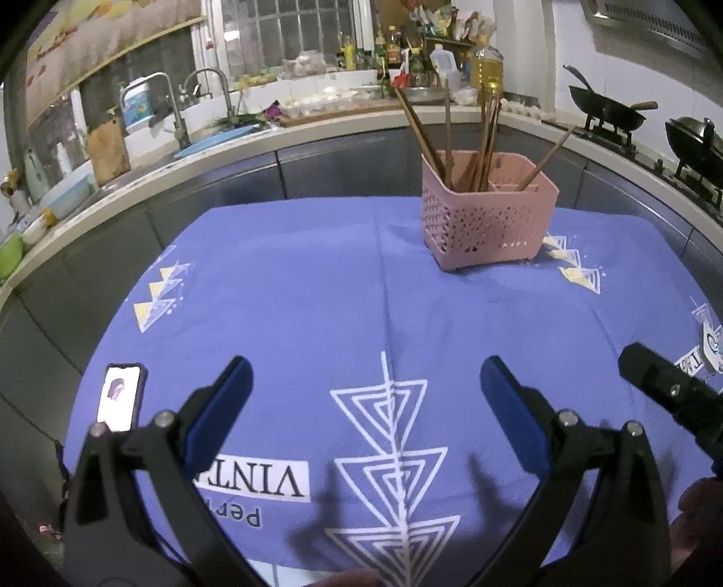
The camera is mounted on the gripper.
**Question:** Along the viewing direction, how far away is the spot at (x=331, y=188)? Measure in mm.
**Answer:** 726 mm

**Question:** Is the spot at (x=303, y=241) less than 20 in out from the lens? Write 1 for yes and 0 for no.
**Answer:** 1

